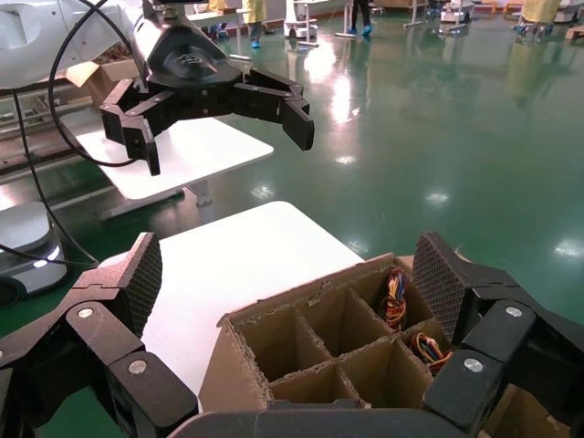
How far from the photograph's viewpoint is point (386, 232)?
203.6 cm

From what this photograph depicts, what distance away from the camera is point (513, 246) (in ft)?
6.334

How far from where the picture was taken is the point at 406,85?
3965 millimetres

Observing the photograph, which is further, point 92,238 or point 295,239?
point 92,238

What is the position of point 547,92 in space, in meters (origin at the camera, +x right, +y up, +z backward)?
(2.222, 1.102, -3.648)

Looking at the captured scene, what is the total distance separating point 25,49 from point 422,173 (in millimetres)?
2342

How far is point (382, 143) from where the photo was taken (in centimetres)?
288.8

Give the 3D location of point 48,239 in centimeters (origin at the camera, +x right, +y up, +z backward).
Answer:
(-110.4, -9.3, -171.3)

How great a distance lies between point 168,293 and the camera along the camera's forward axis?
0.880 meters

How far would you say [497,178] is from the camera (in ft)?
8.048

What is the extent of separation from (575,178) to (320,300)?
8.219 feet

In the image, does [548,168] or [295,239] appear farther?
[548,168]

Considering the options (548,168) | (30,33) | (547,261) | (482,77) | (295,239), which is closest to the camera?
(30,33)

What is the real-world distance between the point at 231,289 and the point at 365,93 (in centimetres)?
331.7

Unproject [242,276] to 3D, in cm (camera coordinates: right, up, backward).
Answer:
(-11.9, -13.4, -93.0)

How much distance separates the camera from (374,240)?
198.5 centimetres

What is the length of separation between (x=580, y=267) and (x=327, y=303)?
1747mm

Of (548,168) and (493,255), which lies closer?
(493,255)

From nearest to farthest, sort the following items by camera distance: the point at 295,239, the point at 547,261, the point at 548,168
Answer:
1. the point at 295,239
2. the point at 547,261
3. the point at 548,168

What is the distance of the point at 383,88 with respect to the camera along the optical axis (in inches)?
154.51

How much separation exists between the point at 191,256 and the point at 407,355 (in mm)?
669

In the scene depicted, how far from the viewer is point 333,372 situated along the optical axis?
0.429 metres

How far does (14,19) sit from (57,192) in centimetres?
229.4
